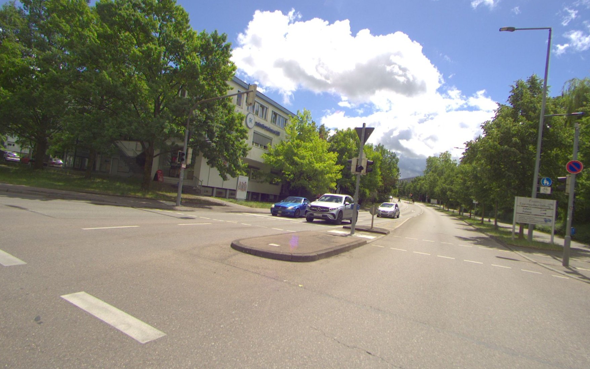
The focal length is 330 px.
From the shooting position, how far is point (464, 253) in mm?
11010

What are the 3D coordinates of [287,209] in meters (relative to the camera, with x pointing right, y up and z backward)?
(-0.46, -1.46, -19.88)

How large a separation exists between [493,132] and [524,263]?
26.4 ft

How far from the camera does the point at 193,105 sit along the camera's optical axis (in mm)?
18515

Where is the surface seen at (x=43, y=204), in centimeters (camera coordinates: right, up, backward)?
(-887, -69, -1193)

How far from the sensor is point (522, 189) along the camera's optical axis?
1673 cm

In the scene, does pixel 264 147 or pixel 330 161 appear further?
pixel 264 147

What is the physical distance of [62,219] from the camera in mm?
9148

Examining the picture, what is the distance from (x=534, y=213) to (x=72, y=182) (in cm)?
2658

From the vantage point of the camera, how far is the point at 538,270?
9.26m

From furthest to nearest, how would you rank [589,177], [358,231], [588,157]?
[588,157], [589,177], [358,231]

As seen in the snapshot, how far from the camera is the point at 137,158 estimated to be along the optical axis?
1504 inches

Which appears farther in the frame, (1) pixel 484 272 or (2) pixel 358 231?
(2) pixel 358 231

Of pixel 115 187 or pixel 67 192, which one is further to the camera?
pixel 115 187

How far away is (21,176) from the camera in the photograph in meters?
21.9

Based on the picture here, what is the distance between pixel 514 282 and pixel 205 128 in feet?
51.7

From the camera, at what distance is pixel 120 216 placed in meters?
11.4

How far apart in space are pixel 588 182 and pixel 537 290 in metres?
14.2

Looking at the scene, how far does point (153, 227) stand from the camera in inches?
361

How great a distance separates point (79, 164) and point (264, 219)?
99.0 feet

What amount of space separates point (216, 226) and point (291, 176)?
28.3 m

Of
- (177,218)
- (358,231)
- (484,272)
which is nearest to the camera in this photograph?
(484,272)

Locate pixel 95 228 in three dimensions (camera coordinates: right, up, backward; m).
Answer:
(-4.77, -1.02, -8.07)
